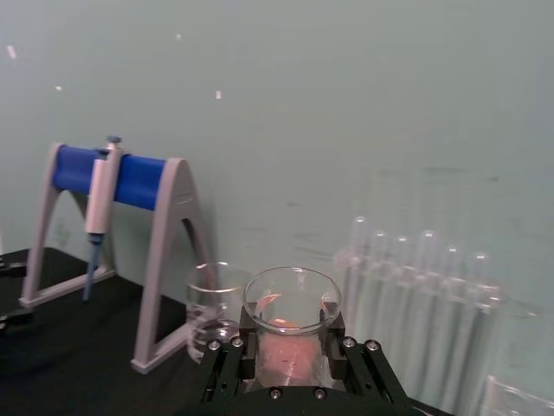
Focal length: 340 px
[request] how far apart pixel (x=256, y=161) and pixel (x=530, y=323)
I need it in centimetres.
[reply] Around 36.3cm.
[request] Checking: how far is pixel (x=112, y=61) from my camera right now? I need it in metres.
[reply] Around 0.592m.
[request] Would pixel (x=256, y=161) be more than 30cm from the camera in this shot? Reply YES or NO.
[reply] YES
